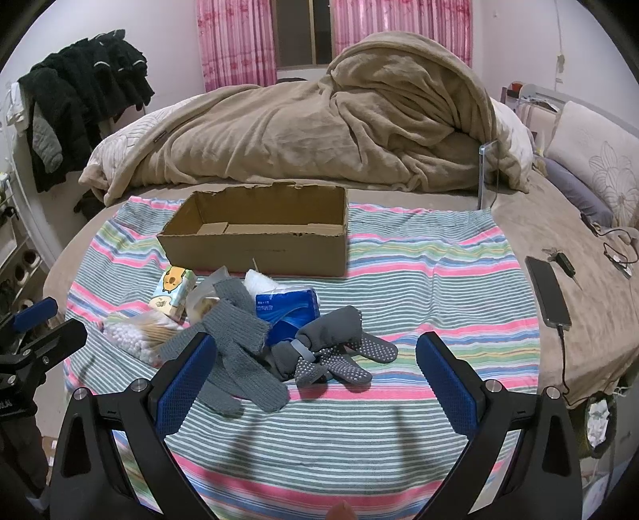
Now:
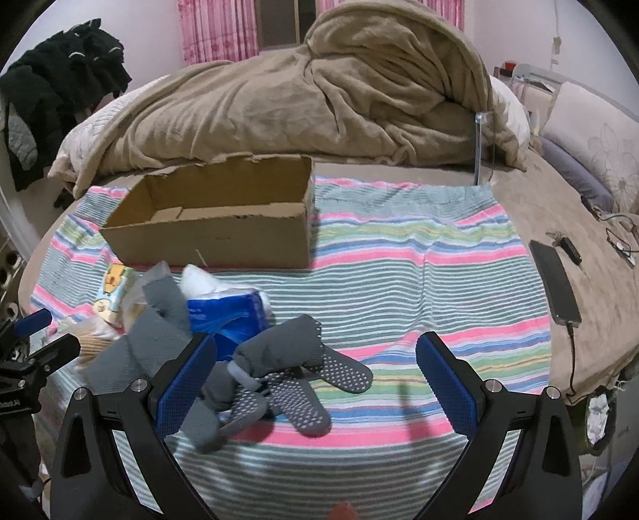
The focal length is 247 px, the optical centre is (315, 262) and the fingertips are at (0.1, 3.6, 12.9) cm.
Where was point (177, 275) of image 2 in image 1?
[239, 277]
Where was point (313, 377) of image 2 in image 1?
[353, 353]
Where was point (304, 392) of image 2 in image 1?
[349, 362]
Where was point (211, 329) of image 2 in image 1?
[276, 317]
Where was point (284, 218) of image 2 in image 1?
[331, 236]
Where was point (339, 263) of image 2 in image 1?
[368, 273]
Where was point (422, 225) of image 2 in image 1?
[432, 244]
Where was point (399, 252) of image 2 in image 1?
[413, 265]
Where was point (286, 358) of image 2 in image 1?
[338, 336]
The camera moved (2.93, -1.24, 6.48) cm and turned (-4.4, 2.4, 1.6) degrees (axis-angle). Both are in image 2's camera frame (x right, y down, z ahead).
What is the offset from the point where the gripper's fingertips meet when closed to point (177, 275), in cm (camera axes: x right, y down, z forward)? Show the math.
In image 1: (239, 277)
Lens distortion: too large to triangulate
Estimated depth: about 24.0 cm
Right of the camera: about -15.1 cm
Down from the camera: about 1.4 cm
From the fingertips = (right, down, depth) - fingertips = (-15.1, 1.4, 24.0) - (0.1, 3.6, 12.9) = (-15.2, -2.2, 11.1) cm
Is that point where the fingertips would close? no
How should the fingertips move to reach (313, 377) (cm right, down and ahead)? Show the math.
In image 1: (353, 353)
Lens distortion: small
Corrected for the turn = (353, 353) rotated by (4.4, -2.4, -1.6) degrees = (344, 331)
Shift in y = 331 - 377 = -46 px
Pixels from centre = 331 - 262 = 69 px
Depth = (focal length * move down - pixels from centre * move ahead) / shift = (247 * (-1.24) - 69 * 6.48) / (-46) = (-306.28 - 447.12) / (-46) = -753.4 / (-46) = 16.4 cm
Right of the camera: about -0.2 cm
Down from the camera: about 8.2 cm
From the fingertips = (right, down, depth) - fingertips = (-0.2, 8.2, 16.4) - (0.1, 3.6, 12.9) = (-0.3, 4.6, 3.5) cm
Is that point where the fingertips would close? no
